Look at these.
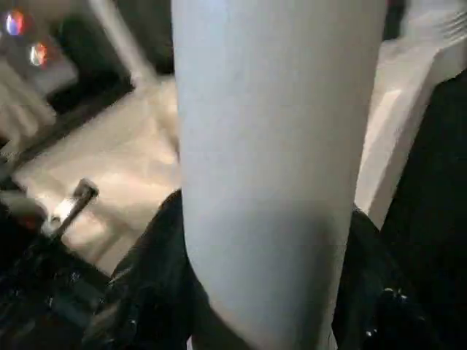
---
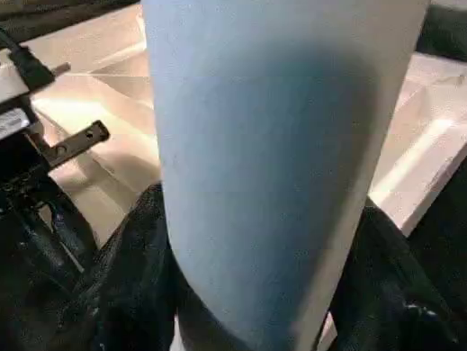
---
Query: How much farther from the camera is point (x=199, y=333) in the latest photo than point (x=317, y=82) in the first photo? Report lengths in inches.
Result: 1.1 inches
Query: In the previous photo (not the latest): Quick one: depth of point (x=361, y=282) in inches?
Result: about 2.7 inches
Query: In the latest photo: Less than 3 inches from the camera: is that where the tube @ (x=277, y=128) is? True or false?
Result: true
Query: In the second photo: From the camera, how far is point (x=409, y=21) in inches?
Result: about 1.9 inches
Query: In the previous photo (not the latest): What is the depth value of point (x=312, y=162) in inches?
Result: about 2.1 inches
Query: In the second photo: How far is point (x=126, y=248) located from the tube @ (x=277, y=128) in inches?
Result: about 1.5 inches
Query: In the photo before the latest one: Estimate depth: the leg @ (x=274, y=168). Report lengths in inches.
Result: about 2.1 inches
